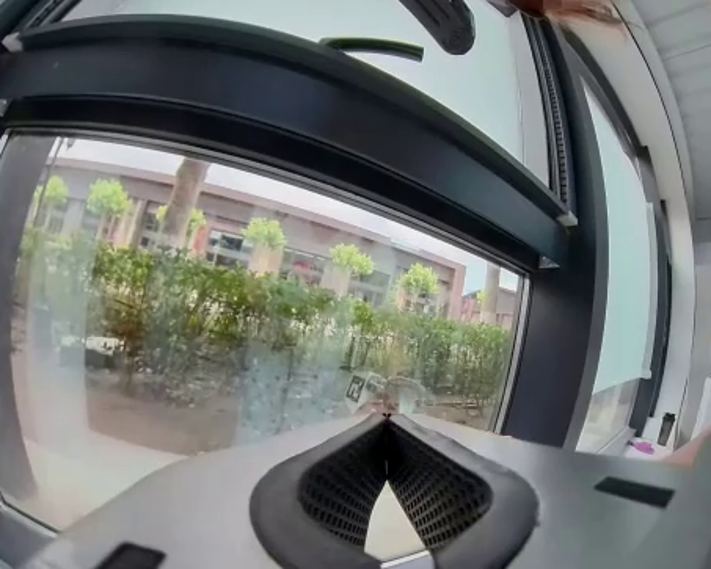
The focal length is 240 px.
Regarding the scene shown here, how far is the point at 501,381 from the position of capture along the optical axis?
343 mm

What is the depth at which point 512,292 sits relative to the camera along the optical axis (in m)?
0.36

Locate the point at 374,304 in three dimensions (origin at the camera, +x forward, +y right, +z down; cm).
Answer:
(29.5, 2.3, 2.6)

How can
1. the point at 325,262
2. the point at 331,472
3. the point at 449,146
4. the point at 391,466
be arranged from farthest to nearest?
the point at 325,262
the point at 449,146
the point at 391,466
the point at 331,472

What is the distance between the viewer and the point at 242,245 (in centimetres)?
25.4

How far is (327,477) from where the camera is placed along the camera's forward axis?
6.4 cm

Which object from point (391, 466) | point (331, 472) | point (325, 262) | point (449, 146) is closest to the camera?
point (331, 472)

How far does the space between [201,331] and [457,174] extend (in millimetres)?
323

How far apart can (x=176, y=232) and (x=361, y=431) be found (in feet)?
0.91

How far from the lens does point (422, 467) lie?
71 mm

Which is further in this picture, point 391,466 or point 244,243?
point 244,243

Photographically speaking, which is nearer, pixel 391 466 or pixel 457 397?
pixel 391 466

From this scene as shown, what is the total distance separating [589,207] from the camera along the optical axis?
271mm

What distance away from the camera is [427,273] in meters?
0.32

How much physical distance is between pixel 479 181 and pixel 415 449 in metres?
0.27

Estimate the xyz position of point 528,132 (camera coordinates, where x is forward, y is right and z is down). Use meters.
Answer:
(0.353, 0.328, -0.309)

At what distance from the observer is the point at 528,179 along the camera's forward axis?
0.789 ft

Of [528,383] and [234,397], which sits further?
[528,383]

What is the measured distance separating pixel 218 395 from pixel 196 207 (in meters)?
0.21

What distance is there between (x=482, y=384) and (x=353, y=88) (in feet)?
1.46

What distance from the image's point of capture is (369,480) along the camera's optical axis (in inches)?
3.25

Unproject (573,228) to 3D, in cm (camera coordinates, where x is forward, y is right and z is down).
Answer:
(28.9, 34.8, -9.9)

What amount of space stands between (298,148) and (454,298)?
27.9 cm
